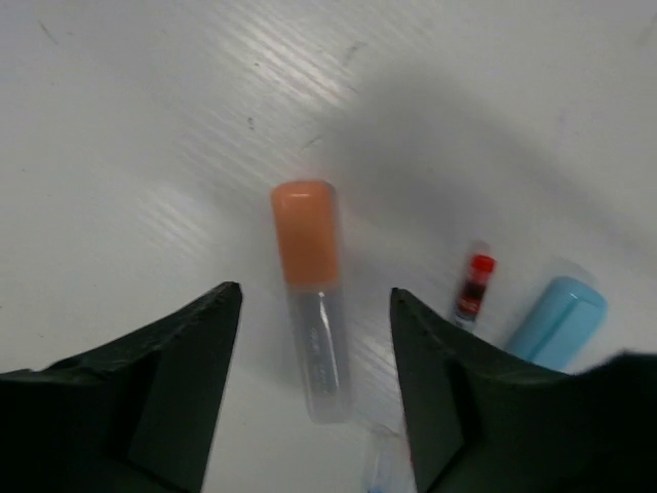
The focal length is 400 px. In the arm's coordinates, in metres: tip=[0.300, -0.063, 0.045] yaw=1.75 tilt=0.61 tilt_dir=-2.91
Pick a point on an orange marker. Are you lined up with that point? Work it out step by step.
Orange marker: at (306, 257)
Where the gripper would land if lowered straight down: (315, 276)
Offset right in the picture ≈ -0.003 m
Offset up in the picture ≈ 0.009 m
Picture right, in the arm's axes = (cos(yaw), sin(yaw)) = (cos(1.75), sin(1.75)) = (-0.178, 0.984)
Picture up, in the arm's axes = (-sin(yaw), cos(yaw)) = (-0.984, -0.178)
Move = offset right · picture right + offset up · picture up = -0.003 · (-0.178, 0.984) + 0.009 · (-0.984, -0.178) = (-0.008, -0.005) m
Goal = tip + move = (0.300, -0.063) + (-0.008, -0.005) = (0.292, -0.068) m
Length of the move = √((-0.008)² + (-0.005)²) = 0.009 m
Lined up (within 0.02 m)? 0.009 < 0.02, so yes
